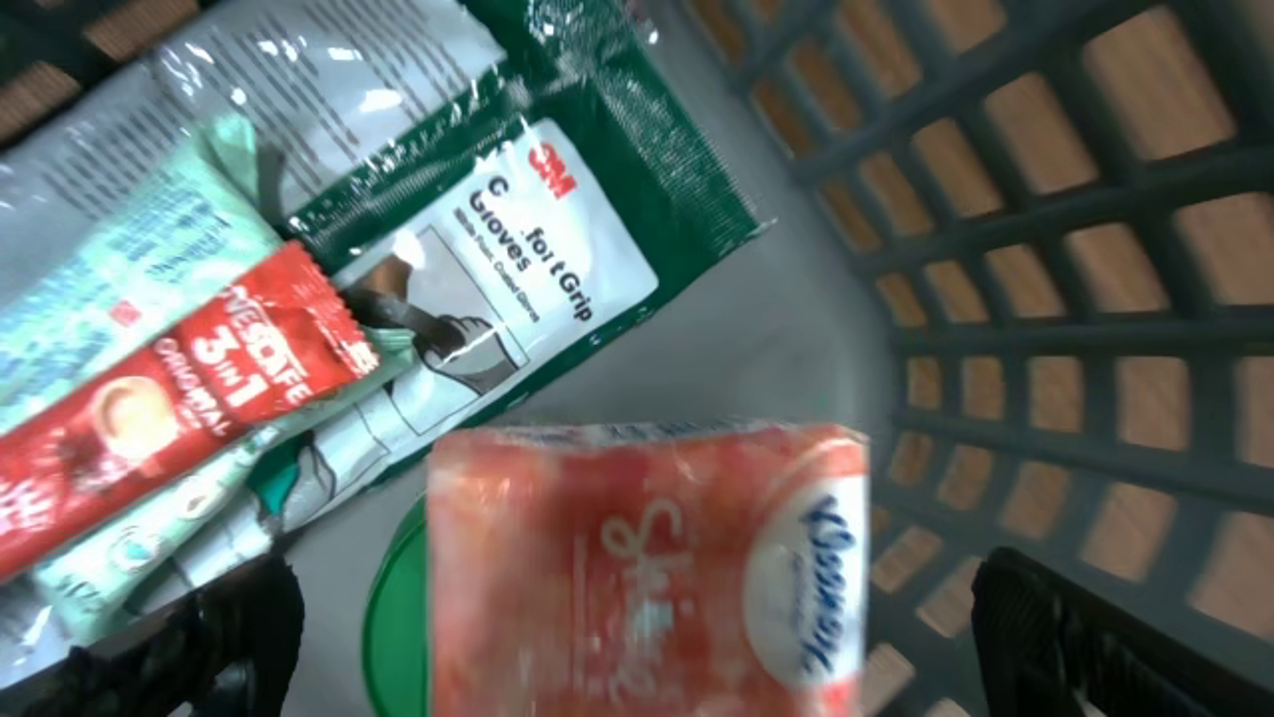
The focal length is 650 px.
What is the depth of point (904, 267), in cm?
18.9
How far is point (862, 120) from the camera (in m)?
0.165
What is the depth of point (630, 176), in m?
0.199
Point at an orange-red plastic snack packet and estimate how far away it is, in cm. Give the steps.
Pixel: (267, 349)
Opposite edges: (118, 362), (189, 468)
Apparent size = sqrt((189 - 118)^2 + (468 - 362)^2) = 128 px
Actual size ≈ 2.8 cm
Depth = focal length * actual size / apparent size = 650 * 2.8 / 128 = 14.2 cm
